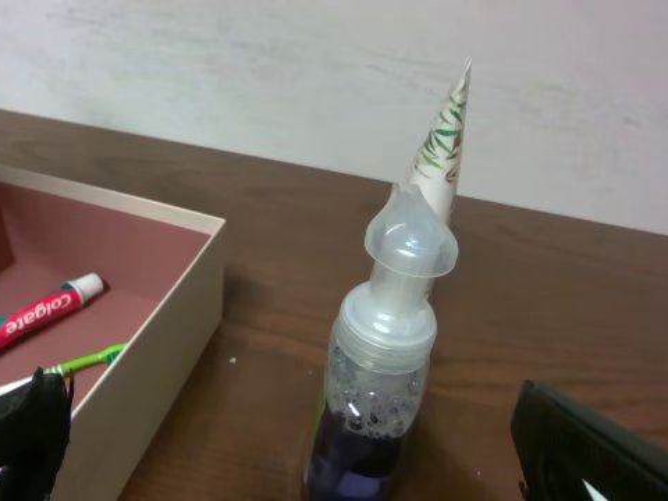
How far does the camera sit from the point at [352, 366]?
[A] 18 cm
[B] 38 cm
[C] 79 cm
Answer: A
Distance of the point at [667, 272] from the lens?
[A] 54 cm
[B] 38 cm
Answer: A
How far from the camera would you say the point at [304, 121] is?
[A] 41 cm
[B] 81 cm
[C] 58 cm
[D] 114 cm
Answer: C
